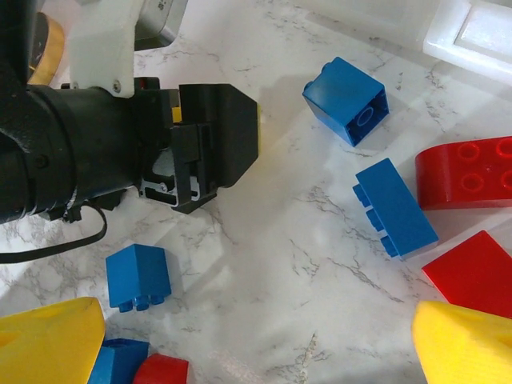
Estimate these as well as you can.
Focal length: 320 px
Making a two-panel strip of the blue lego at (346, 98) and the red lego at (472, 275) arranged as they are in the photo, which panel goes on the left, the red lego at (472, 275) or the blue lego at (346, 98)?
The blue lego

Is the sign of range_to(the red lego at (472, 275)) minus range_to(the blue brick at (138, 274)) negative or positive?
Negative

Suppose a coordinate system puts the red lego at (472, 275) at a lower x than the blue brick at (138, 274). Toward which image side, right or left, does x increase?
Left

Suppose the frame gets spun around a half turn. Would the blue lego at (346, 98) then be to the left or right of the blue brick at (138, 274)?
Left

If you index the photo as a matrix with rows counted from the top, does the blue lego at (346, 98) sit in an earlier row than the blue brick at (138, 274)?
Yes

